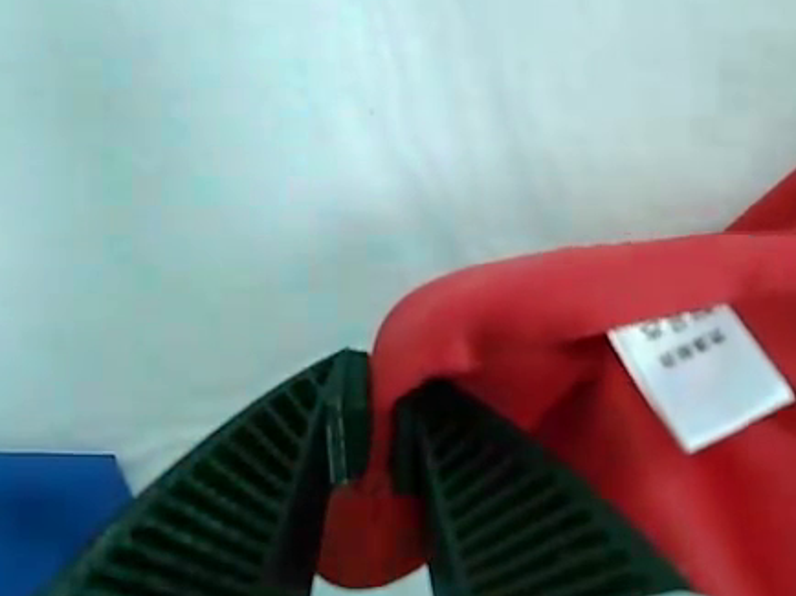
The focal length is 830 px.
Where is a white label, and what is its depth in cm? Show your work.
Pixel: (699, 375)
Endpoints: (670, 318), (741, 430)
Span in pixels = sqrt((741 - 670)^2 + (430 - 318)^2) = 133 px
True span ≈ 2.2 cm
Distance = focal length * true span / span in pixels = 830 * 2.2 / 133 = 13.7 cm
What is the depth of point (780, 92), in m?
0.143
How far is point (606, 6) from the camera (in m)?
0.151
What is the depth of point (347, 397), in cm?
12.2
